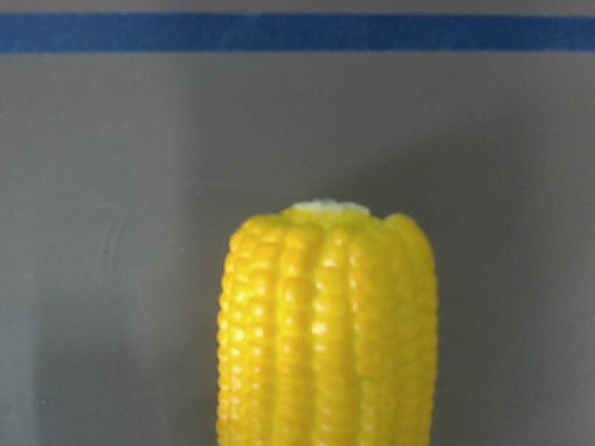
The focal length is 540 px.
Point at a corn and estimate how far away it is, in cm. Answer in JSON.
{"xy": [329, 313], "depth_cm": 10.9}
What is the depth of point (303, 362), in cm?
11.1
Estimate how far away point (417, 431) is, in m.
0.12
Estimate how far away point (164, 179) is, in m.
0.14
